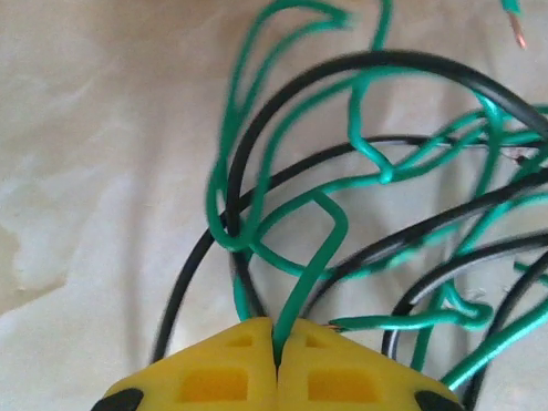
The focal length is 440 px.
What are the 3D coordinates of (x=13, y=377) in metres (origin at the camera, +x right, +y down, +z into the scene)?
(-0.062, 0.041, 0.104)

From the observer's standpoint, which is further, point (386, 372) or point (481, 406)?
point (481, 406)

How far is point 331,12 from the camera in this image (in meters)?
0.14

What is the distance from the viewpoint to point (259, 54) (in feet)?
0.44

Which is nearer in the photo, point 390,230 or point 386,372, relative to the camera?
point 386,372

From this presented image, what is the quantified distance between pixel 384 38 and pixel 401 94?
2.1 cm

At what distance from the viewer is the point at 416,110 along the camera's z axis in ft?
0.44

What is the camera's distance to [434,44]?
14.2 centimetres

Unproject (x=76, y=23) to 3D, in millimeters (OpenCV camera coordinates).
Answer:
(-60, -55, 130)

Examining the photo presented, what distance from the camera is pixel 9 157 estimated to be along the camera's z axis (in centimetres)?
11.7

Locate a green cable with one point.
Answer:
(309,270)

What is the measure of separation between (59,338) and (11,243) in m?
0.03

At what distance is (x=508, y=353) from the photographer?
11.8cm

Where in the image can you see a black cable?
(415, 64)

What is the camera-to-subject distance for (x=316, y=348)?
7.9 centimetres

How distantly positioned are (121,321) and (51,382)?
0.80 inches

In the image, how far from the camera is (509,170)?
0.435 feet

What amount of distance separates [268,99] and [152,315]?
0.224ft

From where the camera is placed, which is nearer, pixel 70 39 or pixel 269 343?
pixel 269 343
